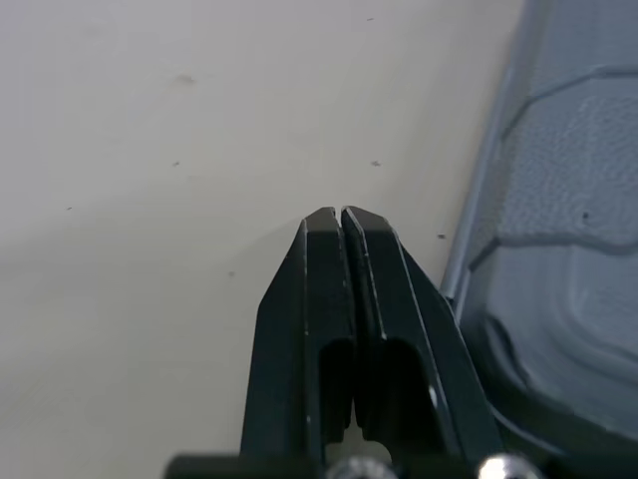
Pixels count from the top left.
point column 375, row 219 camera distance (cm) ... 8.0
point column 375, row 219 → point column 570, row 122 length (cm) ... 4.5
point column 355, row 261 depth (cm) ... 7.0
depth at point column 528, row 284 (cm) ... 6.2
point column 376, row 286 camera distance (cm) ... 6.3
